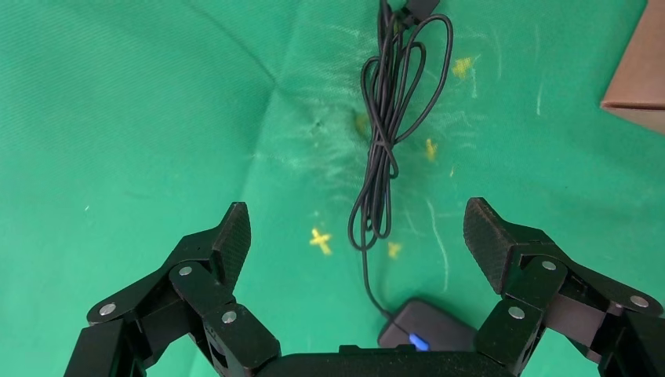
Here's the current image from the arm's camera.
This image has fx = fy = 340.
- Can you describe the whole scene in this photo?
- A bundled black cable lies on a green surface marked with small yellow crosses and pale scuffs, and it leads to a dark device with a blue part. Black gripper fingers reach in from the bottom, and part of a brown object shows at the upper right.
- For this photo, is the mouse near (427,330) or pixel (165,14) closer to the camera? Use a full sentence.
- Of the mouse near (427,330) and pixel (165,14), the lower depth value goes to pixel (165,14).
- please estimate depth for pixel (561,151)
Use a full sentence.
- The distance from the camera to pixel (561,151) is 269 millimeters.
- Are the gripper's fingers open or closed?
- The gripper is open, with its fingers spread wide apart.
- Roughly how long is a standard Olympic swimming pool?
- 50 metres
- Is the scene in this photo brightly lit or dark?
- It is brightly lit, so the scene is easy to see.
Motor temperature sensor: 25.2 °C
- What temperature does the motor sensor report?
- 25.2 °C
